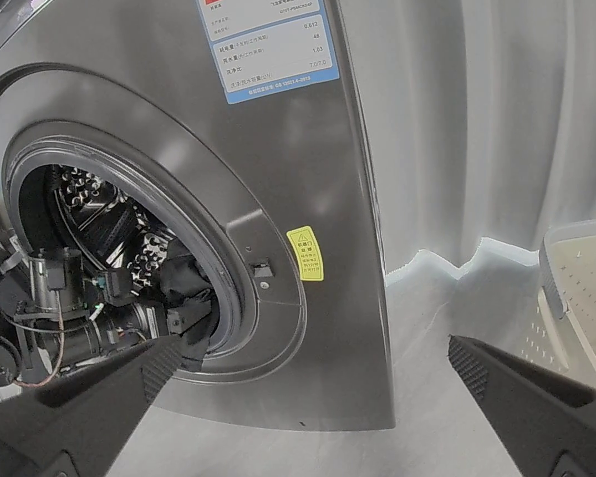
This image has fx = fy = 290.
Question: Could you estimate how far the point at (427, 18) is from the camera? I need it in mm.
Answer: Roughly 407 millimetres.

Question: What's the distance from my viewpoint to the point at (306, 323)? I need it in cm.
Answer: 28.1 centimetres from the camera.

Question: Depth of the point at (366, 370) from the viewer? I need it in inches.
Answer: 13.0 inches, roughly.

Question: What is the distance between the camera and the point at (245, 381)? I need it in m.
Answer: It's about 0.402 metres away.

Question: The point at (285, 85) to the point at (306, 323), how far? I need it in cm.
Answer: They're about 21.7 centimetres apart.

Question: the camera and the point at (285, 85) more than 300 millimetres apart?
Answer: no

